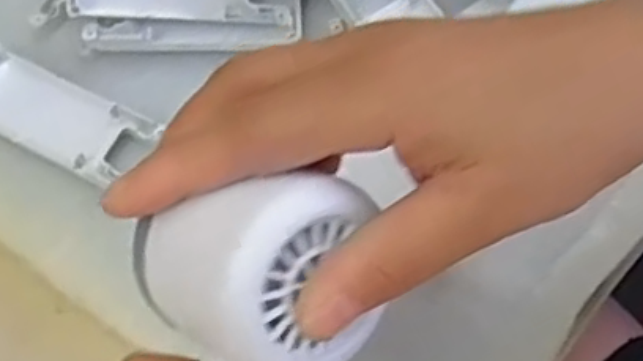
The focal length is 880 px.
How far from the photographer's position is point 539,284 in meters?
0.389

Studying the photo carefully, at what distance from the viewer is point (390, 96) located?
0.707 ft

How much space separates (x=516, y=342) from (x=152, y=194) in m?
0.205

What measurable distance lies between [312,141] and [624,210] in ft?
0.745

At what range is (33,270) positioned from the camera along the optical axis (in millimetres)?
400

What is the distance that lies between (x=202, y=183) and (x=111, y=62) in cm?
24.0

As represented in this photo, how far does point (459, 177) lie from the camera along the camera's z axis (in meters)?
0.217

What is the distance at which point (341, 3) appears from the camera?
423 mm

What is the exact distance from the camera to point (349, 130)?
0.719 feet

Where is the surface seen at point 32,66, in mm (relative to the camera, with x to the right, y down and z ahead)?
(-143, -56, 435)

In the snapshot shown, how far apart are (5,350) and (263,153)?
0.225 metres

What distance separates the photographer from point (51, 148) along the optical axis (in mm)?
418

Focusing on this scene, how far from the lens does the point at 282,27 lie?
432 millimetres

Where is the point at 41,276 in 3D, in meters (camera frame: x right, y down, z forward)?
(-0.128, 0.044, 0.399)

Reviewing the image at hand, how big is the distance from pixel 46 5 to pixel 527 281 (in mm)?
272

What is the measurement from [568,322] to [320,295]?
7.63 inches

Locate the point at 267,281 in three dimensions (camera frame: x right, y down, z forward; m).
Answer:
(-0.014, 0.025, 0.220)

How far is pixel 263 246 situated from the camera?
219mm
